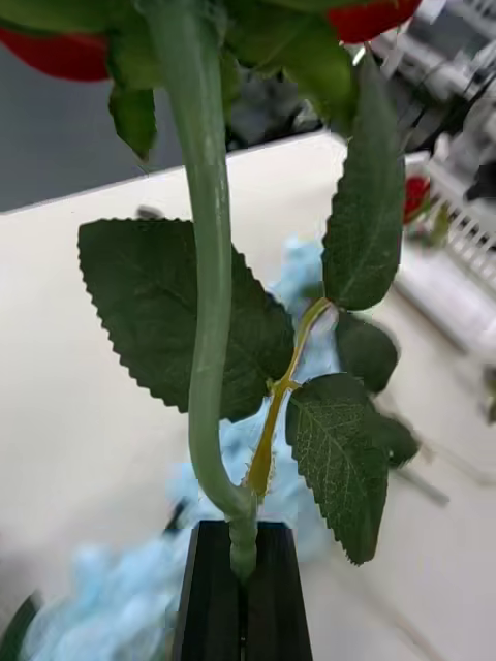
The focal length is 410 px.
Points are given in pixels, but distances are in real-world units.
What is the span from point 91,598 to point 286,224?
1.927 ft

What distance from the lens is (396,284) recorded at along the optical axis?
0.681 meters

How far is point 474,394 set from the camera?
0.605 meters

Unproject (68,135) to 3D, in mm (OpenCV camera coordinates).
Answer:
(-836, -923, 1897)

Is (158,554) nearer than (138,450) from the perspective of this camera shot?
Yes

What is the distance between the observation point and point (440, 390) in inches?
22.85

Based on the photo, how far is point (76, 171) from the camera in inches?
70.03

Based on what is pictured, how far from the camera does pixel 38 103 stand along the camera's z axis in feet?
6.424

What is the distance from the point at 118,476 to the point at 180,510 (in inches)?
2.43

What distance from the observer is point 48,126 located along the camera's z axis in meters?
1.887

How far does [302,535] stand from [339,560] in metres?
0.111

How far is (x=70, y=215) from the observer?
51.9 centimetres

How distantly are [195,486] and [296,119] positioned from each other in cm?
225.9

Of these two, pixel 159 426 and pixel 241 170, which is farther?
pixel 241 170

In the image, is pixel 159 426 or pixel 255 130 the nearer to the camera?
pixel 159 426

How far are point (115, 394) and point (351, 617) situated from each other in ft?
0.969

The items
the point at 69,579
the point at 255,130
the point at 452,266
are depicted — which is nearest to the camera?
the point at 69,579

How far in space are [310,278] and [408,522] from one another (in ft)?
0.946

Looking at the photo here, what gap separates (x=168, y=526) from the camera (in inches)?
13.40

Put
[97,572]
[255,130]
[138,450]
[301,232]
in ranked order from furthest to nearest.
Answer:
[255,130] → [301,232] → [138,450] → [97,572]

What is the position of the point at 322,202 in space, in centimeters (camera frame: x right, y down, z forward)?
(15.0, -24.8, 78.5)

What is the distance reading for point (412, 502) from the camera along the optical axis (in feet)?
1.469

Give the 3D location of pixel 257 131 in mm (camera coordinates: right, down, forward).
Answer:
(66, -1099, 2221)
